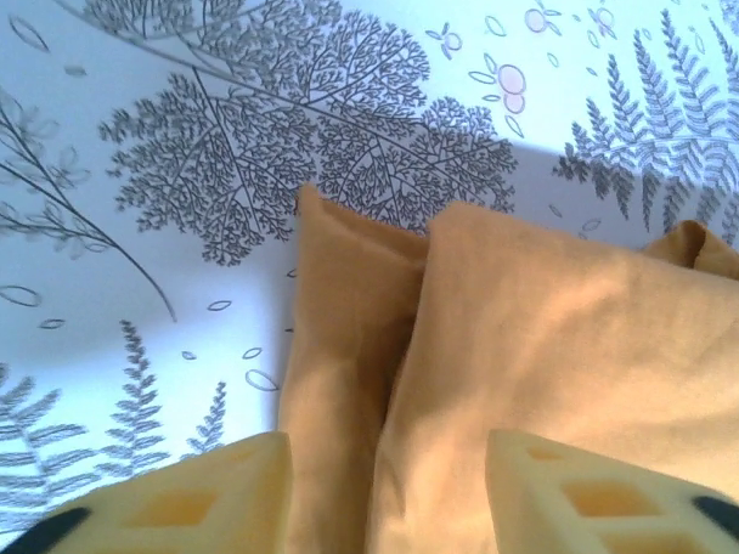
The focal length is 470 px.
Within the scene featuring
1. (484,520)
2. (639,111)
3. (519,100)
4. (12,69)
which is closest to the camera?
(12,69)

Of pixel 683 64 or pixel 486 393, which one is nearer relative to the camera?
pixel 486 393

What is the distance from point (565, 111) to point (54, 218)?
6.35 inches

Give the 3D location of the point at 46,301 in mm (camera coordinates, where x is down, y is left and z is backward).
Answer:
(6, 75, -111)

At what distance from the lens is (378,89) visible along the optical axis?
0.141m

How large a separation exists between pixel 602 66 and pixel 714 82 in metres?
0.066

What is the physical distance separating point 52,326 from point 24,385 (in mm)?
15

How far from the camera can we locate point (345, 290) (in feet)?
0.417

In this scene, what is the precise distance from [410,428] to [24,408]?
0.298ft

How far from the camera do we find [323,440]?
0.404ft

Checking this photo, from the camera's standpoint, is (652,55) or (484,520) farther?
(652,55)

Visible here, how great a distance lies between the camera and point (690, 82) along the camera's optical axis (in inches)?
7.58

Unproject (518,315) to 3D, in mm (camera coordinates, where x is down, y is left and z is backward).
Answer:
(10, -41, -129)

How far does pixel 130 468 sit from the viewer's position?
0.118m

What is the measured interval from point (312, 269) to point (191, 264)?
1.23 inches

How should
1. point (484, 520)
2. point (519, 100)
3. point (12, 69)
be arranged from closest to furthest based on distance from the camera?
point (12, 69) → point (484, 520) → point (519, 100)

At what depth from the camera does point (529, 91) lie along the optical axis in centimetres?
16.1

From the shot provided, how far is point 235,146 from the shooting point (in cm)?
12.6

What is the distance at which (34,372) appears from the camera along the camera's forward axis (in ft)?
0.362

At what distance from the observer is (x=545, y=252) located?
129 millimetres

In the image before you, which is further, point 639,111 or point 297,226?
point 639,111

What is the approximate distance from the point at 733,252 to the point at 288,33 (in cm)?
17.8

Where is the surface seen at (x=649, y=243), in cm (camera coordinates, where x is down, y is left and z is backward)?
(-1.3, -11.2, -18.5)
